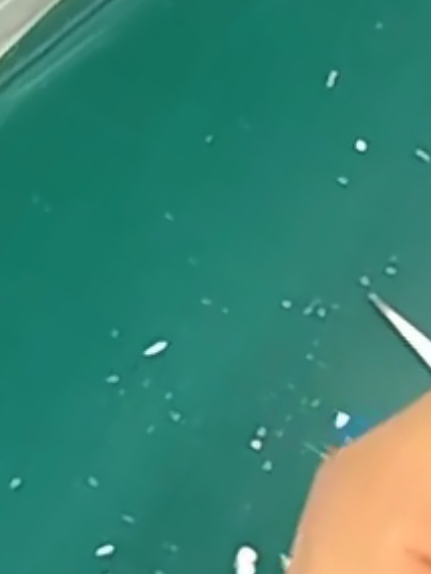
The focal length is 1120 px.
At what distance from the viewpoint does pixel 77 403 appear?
0.805ft

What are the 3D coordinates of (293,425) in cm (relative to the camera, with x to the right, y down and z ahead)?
(1.6, 2.9, 24.0)

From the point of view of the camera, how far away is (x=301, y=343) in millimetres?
247

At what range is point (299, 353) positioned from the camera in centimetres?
24.6

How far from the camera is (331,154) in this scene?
0.263 m

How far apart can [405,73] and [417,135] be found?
0.018m

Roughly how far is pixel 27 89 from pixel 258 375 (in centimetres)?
9.2

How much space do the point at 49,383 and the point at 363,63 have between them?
107mm

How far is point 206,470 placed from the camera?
23.8 cm

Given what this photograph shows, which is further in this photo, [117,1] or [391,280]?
[117,1]

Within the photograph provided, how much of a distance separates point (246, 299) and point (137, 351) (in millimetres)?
27

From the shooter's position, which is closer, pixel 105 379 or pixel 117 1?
pixel 105 379

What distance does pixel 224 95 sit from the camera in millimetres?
271

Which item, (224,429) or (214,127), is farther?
(214,127)

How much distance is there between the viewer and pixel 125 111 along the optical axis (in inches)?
10.66

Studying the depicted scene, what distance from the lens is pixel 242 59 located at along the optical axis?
0.895 feet

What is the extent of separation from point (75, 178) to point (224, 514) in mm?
85

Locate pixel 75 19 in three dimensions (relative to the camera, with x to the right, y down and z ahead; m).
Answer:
(-0.036, -0.068, 0.282)

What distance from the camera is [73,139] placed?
10.55 inches

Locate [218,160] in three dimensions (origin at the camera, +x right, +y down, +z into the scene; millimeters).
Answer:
(1, -30, 265)
